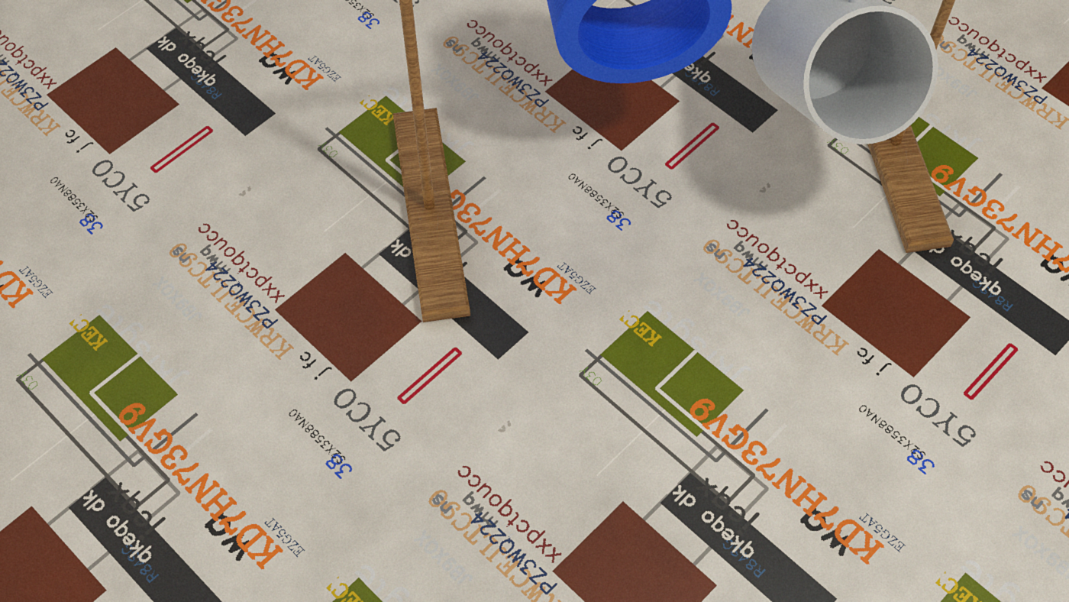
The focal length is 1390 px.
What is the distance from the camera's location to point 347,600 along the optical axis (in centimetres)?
78.2

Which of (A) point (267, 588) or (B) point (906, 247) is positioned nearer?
(A) point (267, 588)

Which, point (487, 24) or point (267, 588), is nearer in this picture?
point (267, 588)

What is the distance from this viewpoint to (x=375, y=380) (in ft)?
2.79

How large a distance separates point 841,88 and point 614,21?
0.487ft

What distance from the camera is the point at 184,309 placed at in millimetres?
876

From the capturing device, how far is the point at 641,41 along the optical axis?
825mm

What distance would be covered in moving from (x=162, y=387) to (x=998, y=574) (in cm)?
50.6

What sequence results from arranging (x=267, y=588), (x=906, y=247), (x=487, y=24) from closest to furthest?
(x=267, y=588) → (x=906, y=247) → (x=487, y=24)

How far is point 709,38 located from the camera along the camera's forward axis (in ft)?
2.63

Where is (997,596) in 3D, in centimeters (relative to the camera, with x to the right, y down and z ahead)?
(26.1, 16.7, 78.3)

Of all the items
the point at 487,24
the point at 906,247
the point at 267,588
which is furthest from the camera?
the point at 487,24

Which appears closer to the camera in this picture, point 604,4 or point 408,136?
point 408,136

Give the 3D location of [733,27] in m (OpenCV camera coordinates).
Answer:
(0.142, -0.195, 0.992)

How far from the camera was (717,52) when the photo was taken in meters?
0.98

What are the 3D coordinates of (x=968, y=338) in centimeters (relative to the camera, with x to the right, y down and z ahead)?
(27.1, 2.3, 86.6)

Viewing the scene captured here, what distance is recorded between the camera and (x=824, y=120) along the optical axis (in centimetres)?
80.1

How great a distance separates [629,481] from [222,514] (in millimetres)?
238

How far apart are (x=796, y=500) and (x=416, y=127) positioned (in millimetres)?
314

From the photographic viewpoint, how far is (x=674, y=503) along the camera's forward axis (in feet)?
2.66

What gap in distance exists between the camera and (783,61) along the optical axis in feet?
2.58

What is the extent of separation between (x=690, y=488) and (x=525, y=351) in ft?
0.44

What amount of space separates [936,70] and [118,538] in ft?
1.75
